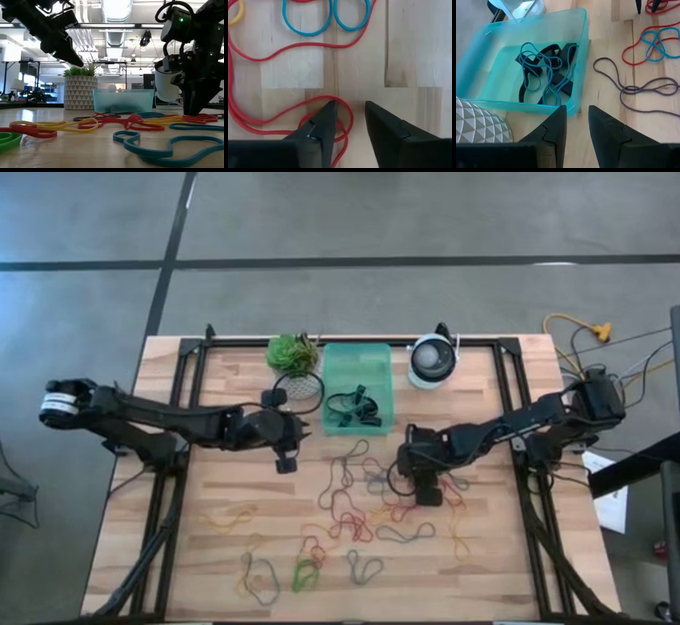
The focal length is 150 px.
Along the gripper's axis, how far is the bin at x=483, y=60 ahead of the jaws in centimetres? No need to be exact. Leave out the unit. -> 27
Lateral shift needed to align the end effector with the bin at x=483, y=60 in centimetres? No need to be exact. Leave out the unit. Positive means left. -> 21
